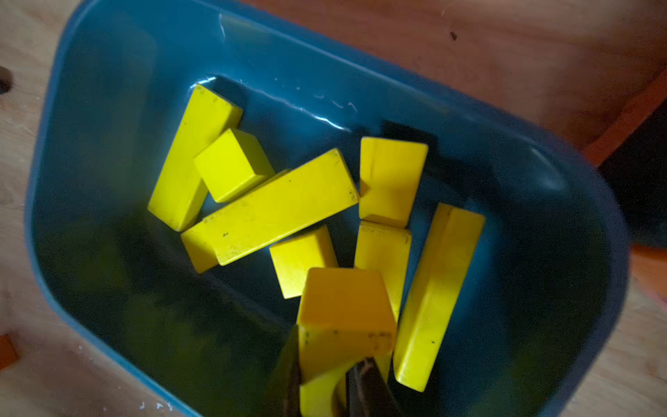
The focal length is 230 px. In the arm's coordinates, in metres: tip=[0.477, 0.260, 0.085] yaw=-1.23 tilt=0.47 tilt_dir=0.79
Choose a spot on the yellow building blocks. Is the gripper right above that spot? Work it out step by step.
Yellow building blocks: at (270, 210)
Where the gripper would land: (328, 337)
Gap right in the picture ≈ -0.041 m
Gap up in the picture ≈ 0.046 m
Picture right, in the arm's axes = (cos(yaw), sin(yaw)) = (cos(-1.23), sin(-1.23)) = (0.334, -0.942)
Picture up, in the arm's axes = (-sin(yaw), cos(yaw)) = (0.942, 0.334)
Move = gap right × picture right + gap up × picture up = -0.041 × (0.334, -0.942) + 0.046 × (0.942, 0.334) = (0.030, 0.054) m
New position = tip + move = (0.477, 0.260) + (0.030, 0.054) = (0.507, 0.314) m
Length of the move = √(0.030² + 0.054²) = 0.062 m
Lined up (within 0.02 m)? 0.062 ≥ 0.02, so no
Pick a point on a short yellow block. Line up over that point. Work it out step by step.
Short yellow block: at (345, 307)
Where the gripper would land: (328, 337)
Gap right in the picture ≈ 0.010 m
Gap up in the picture ≈ 0.021 m
Picture right, in the arm's axes = (cos(yaw), sin(yaw)) = (cos(-1.23), sin(-1.23)) = (0.334, -0.942)
Picture up, in the arm's axes = (-sin(yaw), cos(yaw)) = (0.942, 0.334)
Move = gap right × picture right + gap up × picture up = 0.010 × (0.334, -0.942) + 0.021 × (0.942, 0.334) = (0.023, -0.002) m
New position = tip + move = (0.477, 0.260) + (0.023, -0.002) = (0.500, 0.258) m
Length of the move = √(0.023² + (-0.002)²) = 0.023 m
Already lined up (within 0.02 m)? 0.023 ≥ 0.02, so no
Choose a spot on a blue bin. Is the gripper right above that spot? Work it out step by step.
Blue bin: at (107, 72)
Where the gripper would land: (328, 337)
Gap right in the picture ≈ -0.127 m
Gap up in the picture ≈ 0.116 m
Picture right, in the arm's axes = (cos(yaw), sin(yaw)) = (cos(-1.23), sin(-1.23)) = (0.334, -0.942)
Picture up, in the arm's axes = (-sin(yaw), cos(yaw)) = (0.942, 0.334)
Move = gap right × picture right + gap up × picture up = -0.127 × (0.334, -0.942) + 0.116 × (0.942, 0.334) = (0.067, 0.158) m
New position = tip + move = (0.477, 0.260) + (0.067, 0.158) = (0.544, 0.418) m
Length of the move = √(0.067² + 0.158²) = 0.172 m
Lined up (within 0.02 m)? 0.172 ≥ 0.02, so no
